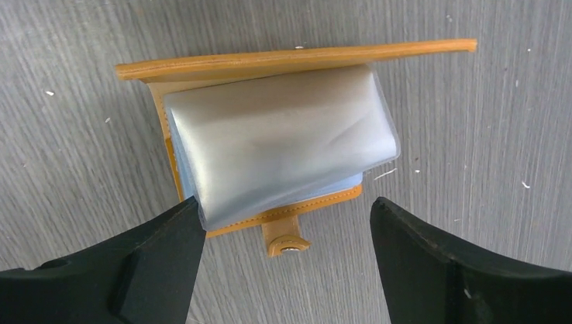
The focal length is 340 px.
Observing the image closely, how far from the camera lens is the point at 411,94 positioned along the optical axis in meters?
0.197

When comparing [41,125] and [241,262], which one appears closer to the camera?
[41,125]

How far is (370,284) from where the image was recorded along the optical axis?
24.2cm

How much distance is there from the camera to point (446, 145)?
0.219 m

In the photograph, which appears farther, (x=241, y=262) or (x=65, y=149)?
(x=241, y=262)

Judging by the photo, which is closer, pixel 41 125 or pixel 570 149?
pixel 41 125

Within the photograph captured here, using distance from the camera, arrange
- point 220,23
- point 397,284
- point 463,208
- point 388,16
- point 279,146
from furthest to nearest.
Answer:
point 463,208, point 388,16, point 220,23, point 279,146, point 397,284

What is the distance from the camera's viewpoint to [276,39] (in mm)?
163

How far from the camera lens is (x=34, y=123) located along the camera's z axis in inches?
5.63

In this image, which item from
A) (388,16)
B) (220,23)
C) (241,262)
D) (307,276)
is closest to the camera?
(220,23)

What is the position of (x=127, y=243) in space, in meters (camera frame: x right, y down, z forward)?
(-0.043, 0.022, 0.091)

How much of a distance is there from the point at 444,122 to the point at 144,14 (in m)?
0.180

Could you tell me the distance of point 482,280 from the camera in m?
0.061

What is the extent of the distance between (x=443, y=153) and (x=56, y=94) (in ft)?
0.714

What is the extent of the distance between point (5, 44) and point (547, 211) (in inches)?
14.85

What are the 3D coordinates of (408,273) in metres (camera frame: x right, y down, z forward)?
(0.037, 0.034, 0.101)

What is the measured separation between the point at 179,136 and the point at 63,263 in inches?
2.35

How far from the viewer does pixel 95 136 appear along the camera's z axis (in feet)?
0.499

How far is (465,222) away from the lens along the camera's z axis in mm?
252

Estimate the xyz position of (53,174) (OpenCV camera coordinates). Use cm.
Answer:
(-10.5, 0.5, 15.2)

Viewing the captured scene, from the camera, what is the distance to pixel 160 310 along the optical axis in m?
0.098

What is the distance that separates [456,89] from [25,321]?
22.4cm

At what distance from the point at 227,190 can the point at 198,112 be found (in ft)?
0.103
